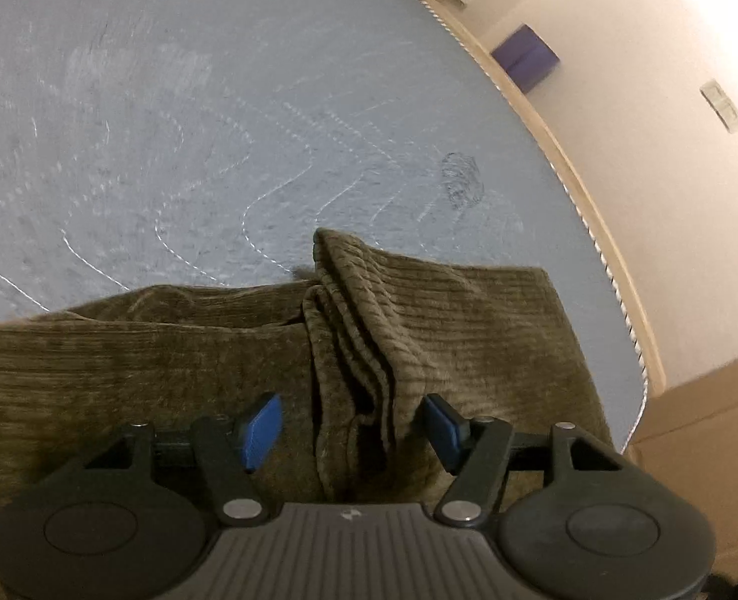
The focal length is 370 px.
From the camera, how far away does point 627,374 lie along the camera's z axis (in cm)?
56.0

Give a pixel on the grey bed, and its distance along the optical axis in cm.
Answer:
(214,126), 21.6 cm

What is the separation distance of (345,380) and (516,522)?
10.8 cm

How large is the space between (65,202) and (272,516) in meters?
0.18

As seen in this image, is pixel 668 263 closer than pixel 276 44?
No

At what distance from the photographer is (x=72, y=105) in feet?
0.50

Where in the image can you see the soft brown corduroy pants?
(174, 356)

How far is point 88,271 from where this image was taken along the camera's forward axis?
13.2 centimetres

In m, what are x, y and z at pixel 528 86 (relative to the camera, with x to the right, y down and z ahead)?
(0.604, -0.800, 1.123)

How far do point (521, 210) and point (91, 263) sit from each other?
20.42 inches

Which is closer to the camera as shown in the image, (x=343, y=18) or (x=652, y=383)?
(x=343, y=18)

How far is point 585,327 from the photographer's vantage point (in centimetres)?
47.6

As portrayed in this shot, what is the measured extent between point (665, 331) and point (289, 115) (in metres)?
1.32

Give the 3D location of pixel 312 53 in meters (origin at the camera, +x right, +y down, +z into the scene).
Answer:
(-0.060, -0.278, 0.346)

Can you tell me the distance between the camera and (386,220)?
0.28 m

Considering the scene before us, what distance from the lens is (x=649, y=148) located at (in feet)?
3.05

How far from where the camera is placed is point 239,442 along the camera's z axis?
8.5 centimetres

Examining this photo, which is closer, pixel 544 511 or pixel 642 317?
pixel 544 511

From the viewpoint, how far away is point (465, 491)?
0.07 m
